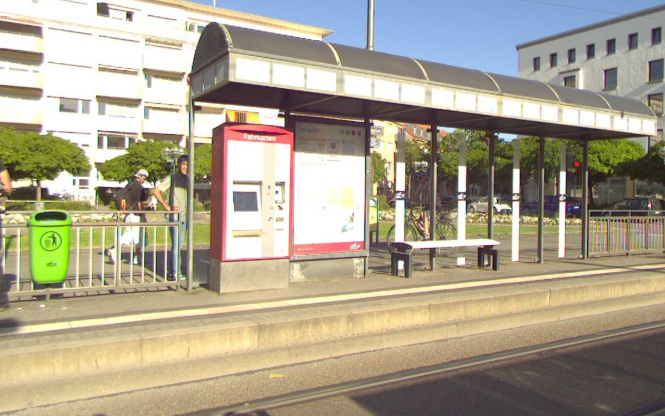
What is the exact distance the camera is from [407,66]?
669cm

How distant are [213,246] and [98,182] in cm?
4110

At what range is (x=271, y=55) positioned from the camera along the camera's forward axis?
5.61m

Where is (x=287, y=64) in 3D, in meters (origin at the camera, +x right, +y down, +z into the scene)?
(-0.48, -1.46, 5.66)

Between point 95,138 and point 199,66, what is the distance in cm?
5023

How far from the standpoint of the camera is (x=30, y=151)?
96.5 feet

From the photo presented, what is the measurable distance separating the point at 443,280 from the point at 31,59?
4681 cm

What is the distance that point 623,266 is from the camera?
8568mm

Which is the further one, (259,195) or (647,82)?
(647,82)

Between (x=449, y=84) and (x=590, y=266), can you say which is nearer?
(x=449, y=84)

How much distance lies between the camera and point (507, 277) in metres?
7.33

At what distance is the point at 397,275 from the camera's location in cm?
759

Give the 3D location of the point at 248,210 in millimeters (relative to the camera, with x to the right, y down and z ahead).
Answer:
(-997, 24, 6377)

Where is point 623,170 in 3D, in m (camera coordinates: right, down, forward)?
(22.68, -2.82, 41.96)

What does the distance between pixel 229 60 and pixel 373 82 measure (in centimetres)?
179

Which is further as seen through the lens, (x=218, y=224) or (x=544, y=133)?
(x=544, y=133)

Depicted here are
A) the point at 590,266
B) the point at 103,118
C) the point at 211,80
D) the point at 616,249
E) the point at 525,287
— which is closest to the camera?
the point at 211,80

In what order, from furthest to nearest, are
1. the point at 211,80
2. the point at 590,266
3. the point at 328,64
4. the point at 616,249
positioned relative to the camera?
the point at 616,249
the point at 590,266
the point at 328,64
the point at 211,80

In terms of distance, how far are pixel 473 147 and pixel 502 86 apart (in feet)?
164

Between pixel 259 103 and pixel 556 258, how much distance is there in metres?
6.24

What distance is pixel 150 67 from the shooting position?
4834 centimetres

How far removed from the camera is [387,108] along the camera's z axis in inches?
290

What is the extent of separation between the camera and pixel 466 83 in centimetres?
707
